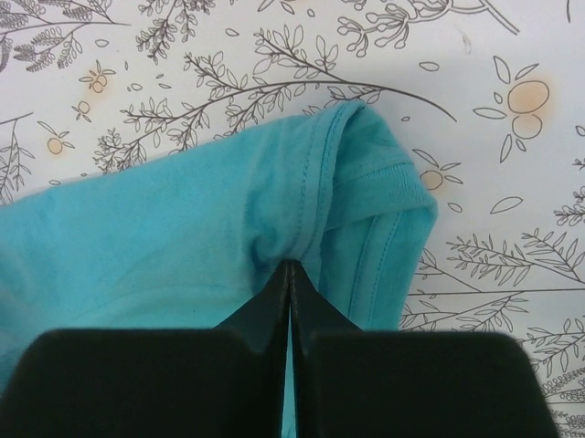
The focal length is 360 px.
Prompt: Is the teal fabric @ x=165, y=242 at a distance of less than 0.03m from the tips of the gripper fingers?
[A] No [B] Yes
Response: A

